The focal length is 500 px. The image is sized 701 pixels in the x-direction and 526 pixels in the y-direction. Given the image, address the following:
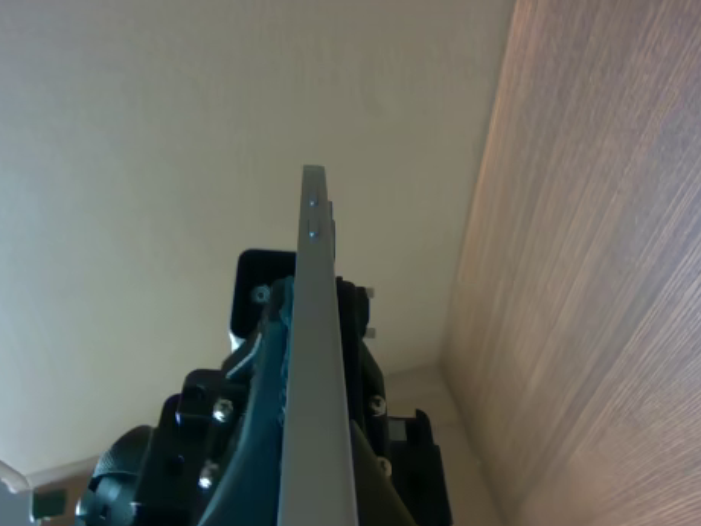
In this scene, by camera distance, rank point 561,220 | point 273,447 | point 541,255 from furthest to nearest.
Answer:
point 541,255 → point 561,220 → point 273,447

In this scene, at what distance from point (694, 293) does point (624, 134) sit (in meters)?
0.111

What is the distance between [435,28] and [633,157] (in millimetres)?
185

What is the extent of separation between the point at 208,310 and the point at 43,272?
0.193 meters

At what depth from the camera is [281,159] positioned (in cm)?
46.7

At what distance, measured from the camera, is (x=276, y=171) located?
1.564 feet

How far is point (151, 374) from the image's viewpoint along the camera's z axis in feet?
2.274

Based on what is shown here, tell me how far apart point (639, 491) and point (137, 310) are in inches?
21.00

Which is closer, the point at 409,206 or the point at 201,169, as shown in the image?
the point at 201,169

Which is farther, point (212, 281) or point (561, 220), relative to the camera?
point (212, 281)

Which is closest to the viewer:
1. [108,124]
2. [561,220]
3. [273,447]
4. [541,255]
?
[273,447]

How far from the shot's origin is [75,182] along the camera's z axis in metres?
0.421

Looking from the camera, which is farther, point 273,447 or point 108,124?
point 108,124

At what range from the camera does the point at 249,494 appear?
2.48 inches

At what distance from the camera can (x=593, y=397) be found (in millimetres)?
458

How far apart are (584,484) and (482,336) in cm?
22.7

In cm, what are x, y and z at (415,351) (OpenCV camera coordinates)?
(10.9, 15.1, 85.8)

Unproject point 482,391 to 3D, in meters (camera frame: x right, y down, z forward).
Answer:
(0.196, 0.191, 0.755)

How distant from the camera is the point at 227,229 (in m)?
0.518

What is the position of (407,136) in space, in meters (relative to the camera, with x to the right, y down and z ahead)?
(0.055, -0.125, 0.492)

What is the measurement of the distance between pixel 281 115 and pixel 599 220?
272 millimetres

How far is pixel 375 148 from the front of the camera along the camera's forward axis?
0.492 m

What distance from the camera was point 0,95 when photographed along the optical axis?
1.142 feet
